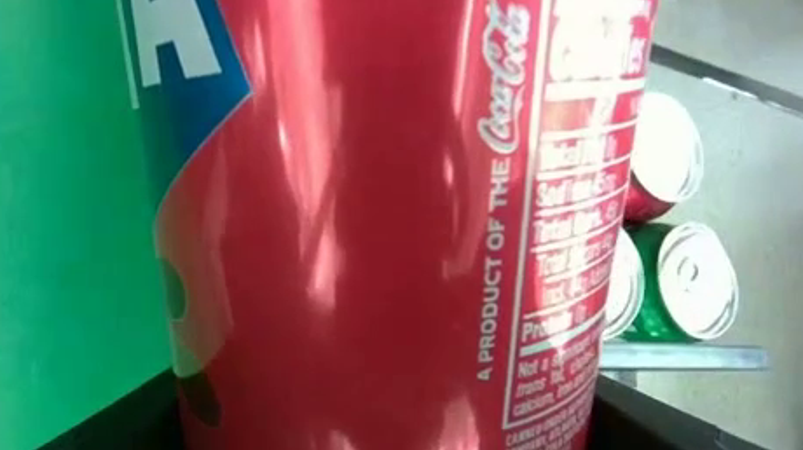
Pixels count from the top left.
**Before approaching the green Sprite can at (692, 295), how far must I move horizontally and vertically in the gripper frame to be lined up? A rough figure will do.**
Right by 157 mm; down by 39 mm.

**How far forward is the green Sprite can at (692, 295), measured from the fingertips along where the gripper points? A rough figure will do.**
152 mm.

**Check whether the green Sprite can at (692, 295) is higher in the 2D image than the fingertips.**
Yes.

